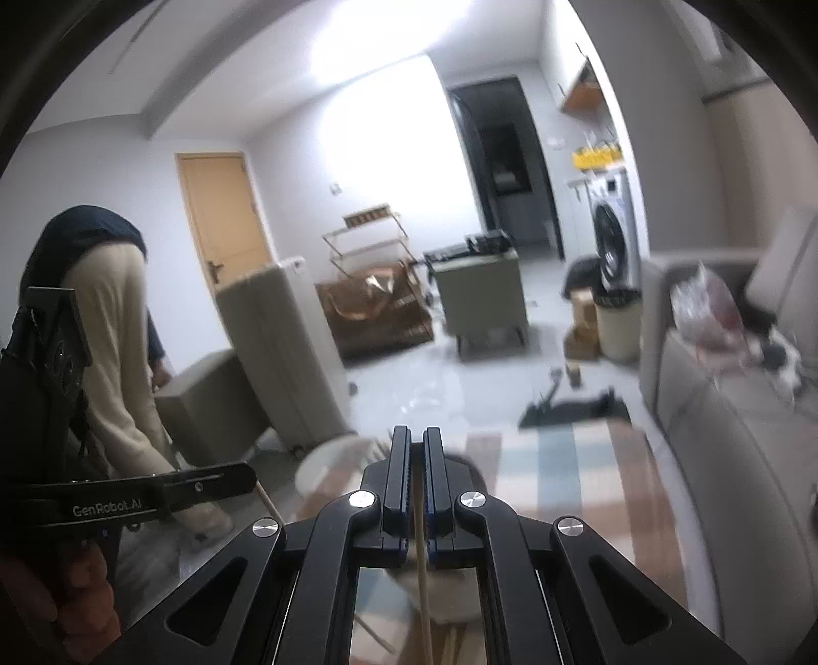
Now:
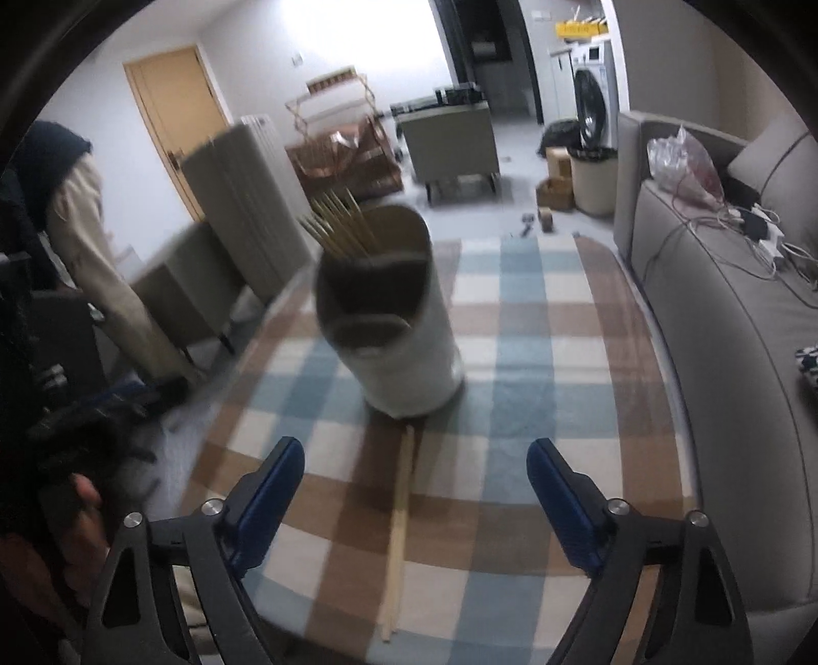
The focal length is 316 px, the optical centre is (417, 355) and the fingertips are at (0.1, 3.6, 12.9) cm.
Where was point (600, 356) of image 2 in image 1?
[628, 554]
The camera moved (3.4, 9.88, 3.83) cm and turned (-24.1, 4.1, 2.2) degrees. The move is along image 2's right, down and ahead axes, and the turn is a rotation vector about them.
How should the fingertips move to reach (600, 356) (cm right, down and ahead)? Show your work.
Match in image 1: (628, 554)
Lens distortion: too large to triangulate
Estimated depth: about 30.4 cm
Right of the camera: about 20.0 cm
Down from the camera: about 0.2 cm
From the fingertips = (right, down, depth) - fingertips = (20.0, 0.2, 30.4) - (0.1, 3.6, 12.9) = (19.9, -3.4, 17.5) cm
Would closing now pinch that exact spot? no
